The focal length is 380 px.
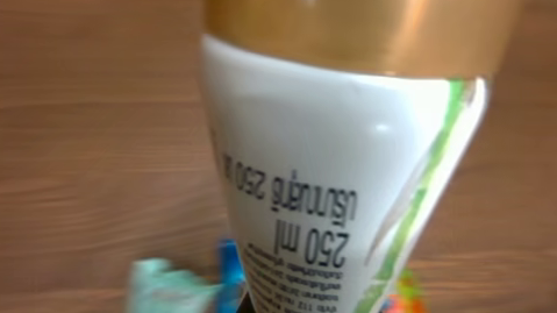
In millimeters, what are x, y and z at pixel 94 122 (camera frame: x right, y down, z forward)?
(-213, -39, 454)

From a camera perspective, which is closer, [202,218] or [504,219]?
[202,218]

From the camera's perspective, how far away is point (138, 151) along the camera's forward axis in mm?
451

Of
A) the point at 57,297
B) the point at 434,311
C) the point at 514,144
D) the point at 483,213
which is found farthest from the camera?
the point at 514,144

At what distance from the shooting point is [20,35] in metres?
0.472

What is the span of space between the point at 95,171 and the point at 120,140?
4.4 centimetres

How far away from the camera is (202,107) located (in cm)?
47.5

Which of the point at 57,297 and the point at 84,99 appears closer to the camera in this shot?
the point at 57,297

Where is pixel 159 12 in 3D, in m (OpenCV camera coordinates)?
(-0.152, -0.185, 0.502)

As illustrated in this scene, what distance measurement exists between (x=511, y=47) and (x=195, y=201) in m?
0.514

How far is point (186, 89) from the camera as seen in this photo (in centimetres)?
47.9

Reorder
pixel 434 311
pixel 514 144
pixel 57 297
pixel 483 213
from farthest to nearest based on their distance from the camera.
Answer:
pixel 514 144
pixel 483 213
pixel 434 311
pixel 57 297

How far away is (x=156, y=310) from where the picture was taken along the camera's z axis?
0.376 m

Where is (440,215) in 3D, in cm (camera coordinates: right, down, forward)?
(20.9, 7.7, 47.3)

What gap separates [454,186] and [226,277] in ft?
1.031

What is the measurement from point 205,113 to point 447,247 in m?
0.347

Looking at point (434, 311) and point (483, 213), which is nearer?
point (434, 311)

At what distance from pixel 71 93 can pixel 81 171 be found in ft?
0.316

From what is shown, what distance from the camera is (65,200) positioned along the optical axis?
427 mm

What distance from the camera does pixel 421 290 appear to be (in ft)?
1.460

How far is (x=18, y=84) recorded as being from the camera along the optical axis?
17.94 inches

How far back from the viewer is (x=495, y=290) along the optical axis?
456 millimetres

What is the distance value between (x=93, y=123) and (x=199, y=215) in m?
0.164
